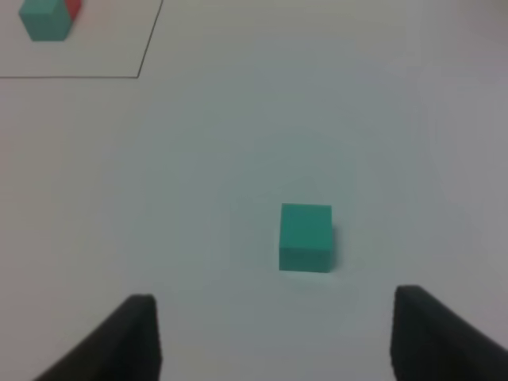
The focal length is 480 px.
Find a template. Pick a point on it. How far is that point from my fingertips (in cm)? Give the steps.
Where the fingertips would meet: at (265, 311), depth ≈ 12.0 cm
Template: at (50, 17), depth ≈ 55.9 cm
Forward = object depth - fingertip depth = 55.9 - 12.0 = 43.9 cm
Right of the fingertips ≈ -23.8 cm
Down from the fingertips ≈ -22.8 cm
Total distance = √(forward² + right² + down²) = √(43.9² + (-23.8)² + (-22.8)²) = 54.9 cm
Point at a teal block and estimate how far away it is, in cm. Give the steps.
Position in the image: (305, 236)
Opposite edges: (307, 271), (309, 204)
Span in pixels = √((309 - 307)² + (271 - 204)²) = 67 px
True span ≈ 5.3 cm
Distance = focal length × true span / span in pixels = 480 × 5.3 / 67 = 38.0 cm
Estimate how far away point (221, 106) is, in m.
0.508
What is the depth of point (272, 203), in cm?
43.2
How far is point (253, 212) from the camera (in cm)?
42.7
